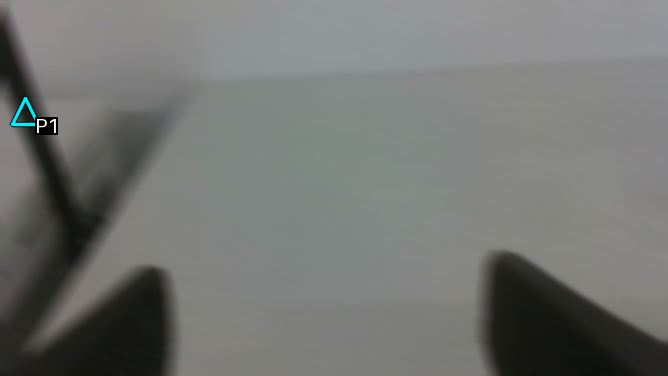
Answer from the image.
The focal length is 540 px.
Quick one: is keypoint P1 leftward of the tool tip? Yes.
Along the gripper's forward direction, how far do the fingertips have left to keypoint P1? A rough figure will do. 31 cm.
